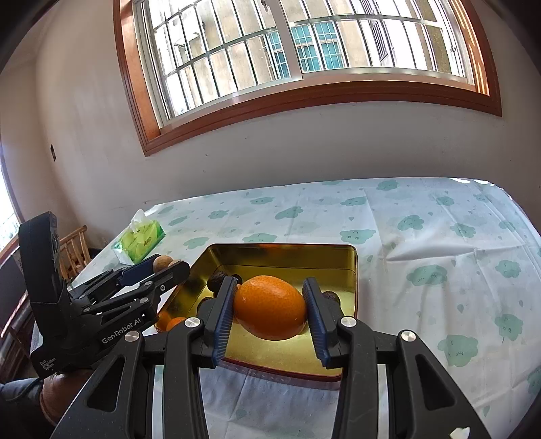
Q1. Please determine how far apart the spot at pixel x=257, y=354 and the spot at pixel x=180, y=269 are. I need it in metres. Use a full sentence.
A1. The spot at pixel x=180, y=269 lies at a distance from the spot at pixel x=257, y=354 of about 0.133 m.

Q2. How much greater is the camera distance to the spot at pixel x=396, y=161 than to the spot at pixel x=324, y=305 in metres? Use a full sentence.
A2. With the spot at pixel x=324, y=305 set to zero depth, the spot at pixel x=396, y=161 sits at 0.465 m.

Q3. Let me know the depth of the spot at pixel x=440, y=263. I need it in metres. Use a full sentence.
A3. In camera coordinates, the spot at pixel x=440, y=263 has a depth of 0.233 m.

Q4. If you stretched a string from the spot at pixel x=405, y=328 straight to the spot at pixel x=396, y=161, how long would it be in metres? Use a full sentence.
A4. Going straight from the spot at pixel x=405, y=328 to the spot at pixel x=396, y=161 covers 0.559 m.

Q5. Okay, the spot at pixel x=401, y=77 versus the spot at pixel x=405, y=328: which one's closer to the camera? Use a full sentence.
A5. Of the spot at pixel x=401, y=77 and the spot at pixel x=405, y=328, the lower depth value goes to the spot at pixel x=405, y=328.

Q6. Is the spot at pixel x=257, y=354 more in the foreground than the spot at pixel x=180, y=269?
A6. No.

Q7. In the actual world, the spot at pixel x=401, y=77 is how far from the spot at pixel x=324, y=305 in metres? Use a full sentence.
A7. distance from the spot at pixel x=401, y=77 to the spot at pixel x=324, y=305 is roughly 0.761 m

